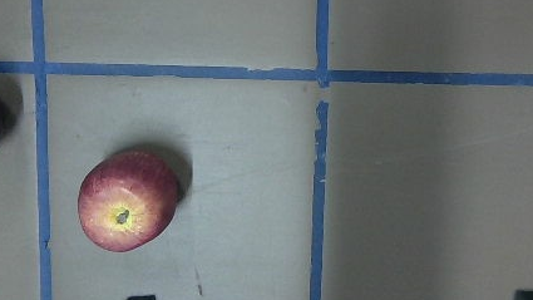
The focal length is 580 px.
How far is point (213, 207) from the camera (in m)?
0.506
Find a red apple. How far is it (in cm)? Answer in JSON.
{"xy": [128, 193], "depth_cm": 44.5}
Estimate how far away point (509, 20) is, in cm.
47.6
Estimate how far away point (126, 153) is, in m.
0.478
